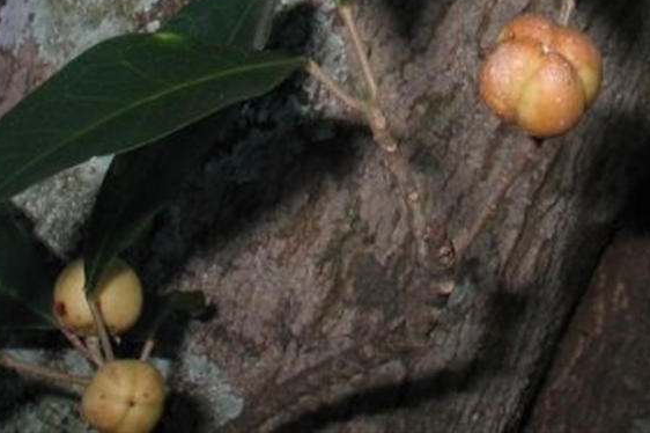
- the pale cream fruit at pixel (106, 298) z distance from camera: 40.5 cm
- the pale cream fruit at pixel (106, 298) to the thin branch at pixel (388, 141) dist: 7.4 cm
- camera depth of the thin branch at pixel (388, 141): 36.2 cm
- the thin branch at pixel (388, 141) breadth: 0.3 cm
